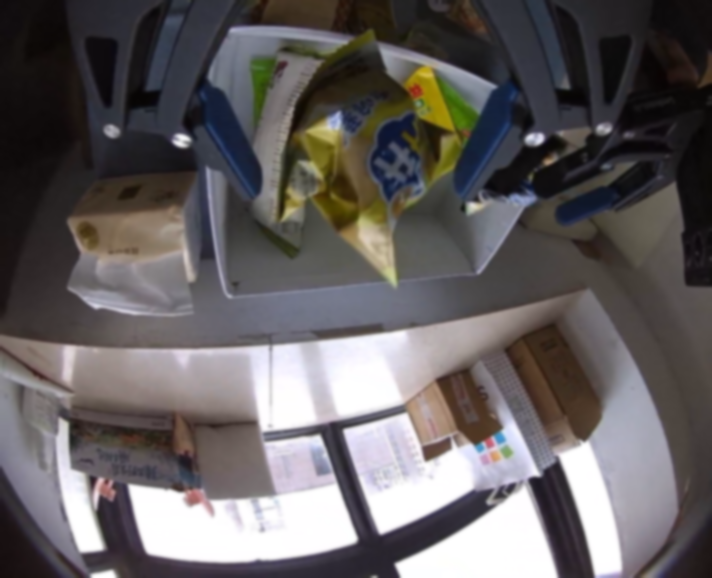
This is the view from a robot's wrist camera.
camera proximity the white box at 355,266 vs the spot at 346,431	The white box at 355,266
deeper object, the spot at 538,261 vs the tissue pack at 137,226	The spot at 538,261
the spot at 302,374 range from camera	36.9 cm
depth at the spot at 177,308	19.5 cm
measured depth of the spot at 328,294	35.0 cm
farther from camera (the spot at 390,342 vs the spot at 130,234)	The spot at 390,342
